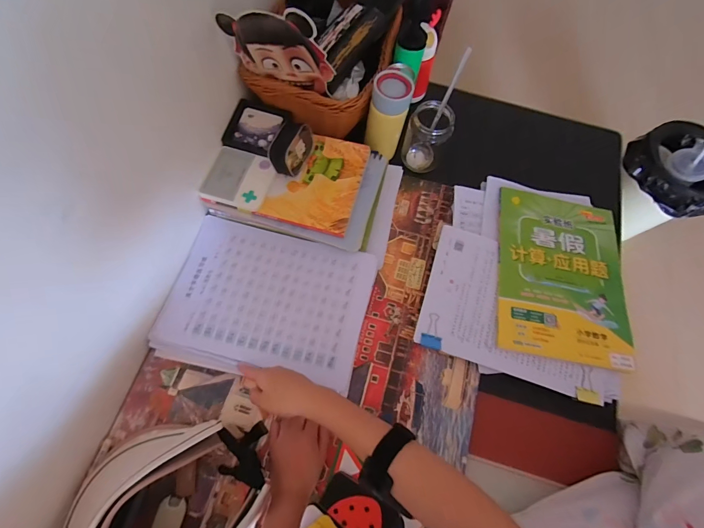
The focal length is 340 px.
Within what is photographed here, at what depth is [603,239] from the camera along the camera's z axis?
587mm

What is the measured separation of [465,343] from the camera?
1.720 feet

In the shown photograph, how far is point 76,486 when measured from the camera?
0.444m

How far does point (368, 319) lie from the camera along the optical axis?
0.552m

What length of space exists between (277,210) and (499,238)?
1.221 ft

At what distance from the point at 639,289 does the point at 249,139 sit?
115.9 centimetres

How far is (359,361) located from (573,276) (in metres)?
0.374

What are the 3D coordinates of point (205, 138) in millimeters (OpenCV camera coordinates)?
(-226, -193, 529)

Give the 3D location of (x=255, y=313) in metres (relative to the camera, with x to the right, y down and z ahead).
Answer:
(-0.149, 0.077, 0.531)

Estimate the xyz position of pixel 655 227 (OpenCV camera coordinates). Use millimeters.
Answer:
(801, -96, 909)

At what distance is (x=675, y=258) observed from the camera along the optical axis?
900 mm

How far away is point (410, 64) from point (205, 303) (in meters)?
0.514

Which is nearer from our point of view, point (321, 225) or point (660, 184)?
point (321, 225)

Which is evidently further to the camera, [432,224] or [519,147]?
[519,147]

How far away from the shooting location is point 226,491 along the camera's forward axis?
1.510 feet

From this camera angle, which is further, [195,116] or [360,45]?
[360,45]

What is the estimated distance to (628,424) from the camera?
1.617ft

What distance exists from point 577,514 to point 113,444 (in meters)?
0.599

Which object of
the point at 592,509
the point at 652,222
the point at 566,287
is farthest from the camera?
the point at 652,222

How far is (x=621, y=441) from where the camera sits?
0.494m

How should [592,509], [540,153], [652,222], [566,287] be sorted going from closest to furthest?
[592,509] → [566,287] → [540,153] → [652,222]

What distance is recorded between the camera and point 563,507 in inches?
16.56

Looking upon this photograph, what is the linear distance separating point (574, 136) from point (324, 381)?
2.337ft
